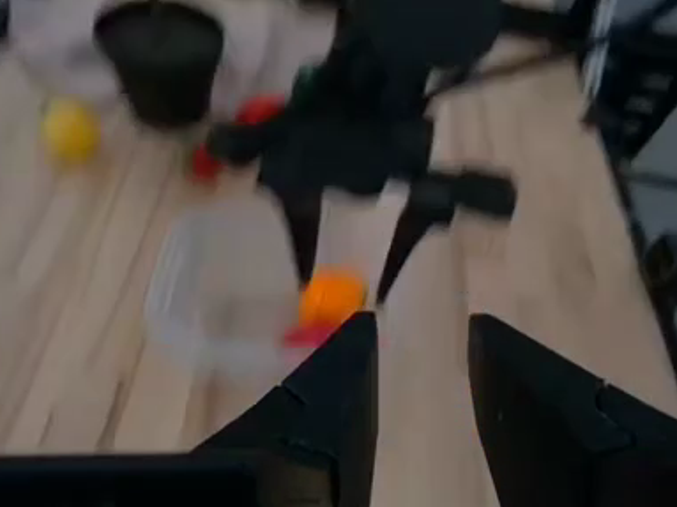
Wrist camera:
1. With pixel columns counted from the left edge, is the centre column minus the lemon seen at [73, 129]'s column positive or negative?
positive
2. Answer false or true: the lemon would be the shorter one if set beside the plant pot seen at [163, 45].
true
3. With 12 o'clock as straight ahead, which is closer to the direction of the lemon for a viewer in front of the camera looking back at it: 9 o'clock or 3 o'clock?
3 o'clock
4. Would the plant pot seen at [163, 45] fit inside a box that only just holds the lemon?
no
